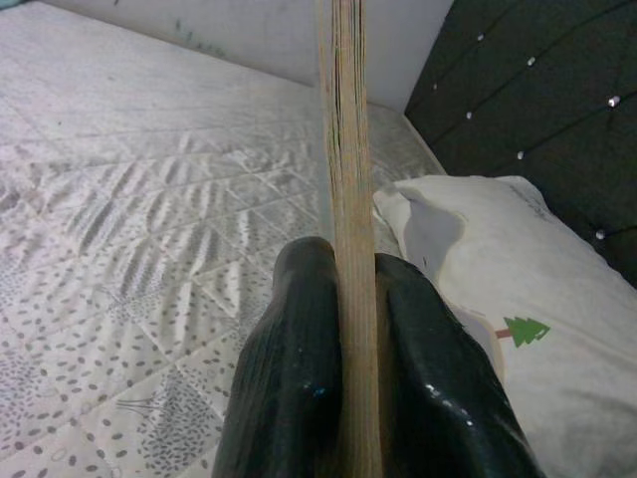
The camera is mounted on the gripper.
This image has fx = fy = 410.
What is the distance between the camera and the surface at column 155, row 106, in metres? It's about 0.896 metres away.
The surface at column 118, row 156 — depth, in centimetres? Close to 69.9 centimetres.
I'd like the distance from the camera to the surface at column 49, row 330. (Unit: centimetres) I'd say 41.3 centimetres.
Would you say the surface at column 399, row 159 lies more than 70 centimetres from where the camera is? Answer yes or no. yes
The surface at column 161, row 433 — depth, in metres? That's 0.371 metres.
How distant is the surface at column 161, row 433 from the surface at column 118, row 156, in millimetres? My estimate is 501 millimetres.
